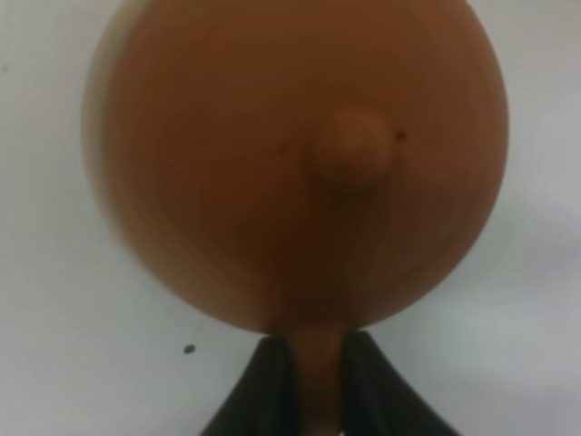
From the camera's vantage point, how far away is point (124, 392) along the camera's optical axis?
16.0 centimetres

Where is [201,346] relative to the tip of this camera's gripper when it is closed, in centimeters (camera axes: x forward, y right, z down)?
(4.5, -3.0, 0.8)

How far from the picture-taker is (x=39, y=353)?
15.2 cm

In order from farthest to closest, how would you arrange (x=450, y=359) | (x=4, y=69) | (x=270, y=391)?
(x=450, y=359), (x=4, y=69), (x=270, y=391)

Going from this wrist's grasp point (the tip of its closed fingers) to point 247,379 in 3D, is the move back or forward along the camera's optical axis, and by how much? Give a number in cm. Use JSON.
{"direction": "back", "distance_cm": 2.4}

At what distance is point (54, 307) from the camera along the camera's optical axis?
0.151 meters

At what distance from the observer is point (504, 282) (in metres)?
0.189

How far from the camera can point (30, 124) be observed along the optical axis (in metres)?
0.143

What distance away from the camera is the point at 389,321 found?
17.9 centimetres

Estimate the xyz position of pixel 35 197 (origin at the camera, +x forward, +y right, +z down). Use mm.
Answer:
(146, -67, -6)

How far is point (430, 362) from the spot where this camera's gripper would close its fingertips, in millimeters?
81

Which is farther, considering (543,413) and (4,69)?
(543,413)

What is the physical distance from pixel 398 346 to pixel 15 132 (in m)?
0.129

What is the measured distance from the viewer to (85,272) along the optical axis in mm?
153

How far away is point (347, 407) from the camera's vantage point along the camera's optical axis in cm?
10.5

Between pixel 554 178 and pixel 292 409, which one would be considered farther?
pixel 554 178

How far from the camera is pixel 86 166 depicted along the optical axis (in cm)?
15.0

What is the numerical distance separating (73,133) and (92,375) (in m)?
0.067

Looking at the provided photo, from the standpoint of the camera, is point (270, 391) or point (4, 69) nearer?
point (270, 391)

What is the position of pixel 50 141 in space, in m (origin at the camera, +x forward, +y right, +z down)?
(0.145, -0.063, -0.020)

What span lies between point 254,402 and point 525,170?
0.448ft

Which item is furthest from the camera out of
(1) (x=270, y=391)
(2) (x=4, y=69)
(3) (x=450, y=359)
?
(3) (x=450, y=359)

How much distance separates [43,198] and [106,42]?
0.044 metres

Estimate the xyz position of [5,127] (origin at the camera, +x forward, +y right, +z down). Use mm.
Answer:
(142, -73, -23)

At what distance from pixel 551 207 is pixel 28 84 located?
165mm

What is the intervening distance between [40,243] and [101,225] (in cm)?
1.6

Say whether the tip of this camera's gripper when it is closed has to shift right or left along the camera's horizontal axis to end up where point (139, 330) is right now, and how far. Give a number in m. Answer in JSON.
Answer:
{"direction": "left", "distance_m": 0.046}
